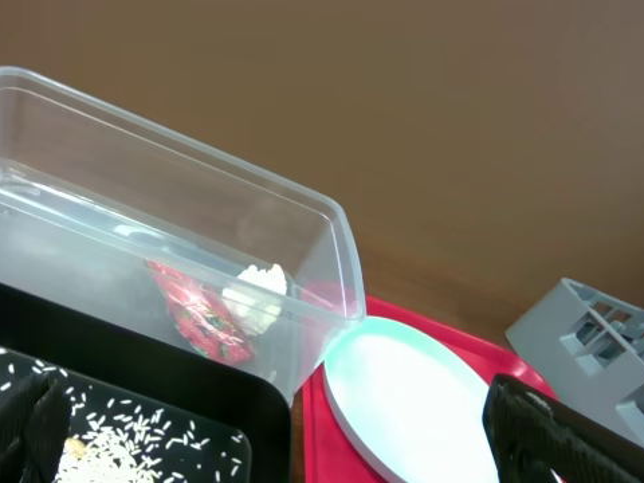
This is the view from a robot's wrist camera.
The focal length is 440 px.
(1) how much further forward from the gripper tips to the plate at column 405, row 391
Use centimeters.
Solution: 21.5
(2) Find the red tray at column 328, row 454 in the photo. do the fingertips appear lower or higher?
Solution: higher
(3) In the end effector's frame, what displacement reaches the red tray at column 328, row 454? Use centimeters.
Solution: right by 3.5 / down by 19.2 / forward by 13.5
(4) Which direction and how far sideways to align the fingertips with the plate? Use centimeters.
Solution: right by 11.3
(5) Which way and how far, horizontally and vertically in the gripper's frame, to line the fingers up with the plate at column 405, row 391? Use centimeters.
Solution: right by 11.3 / down by 21.3
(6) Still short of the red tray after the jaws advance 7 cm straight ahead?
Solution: yes
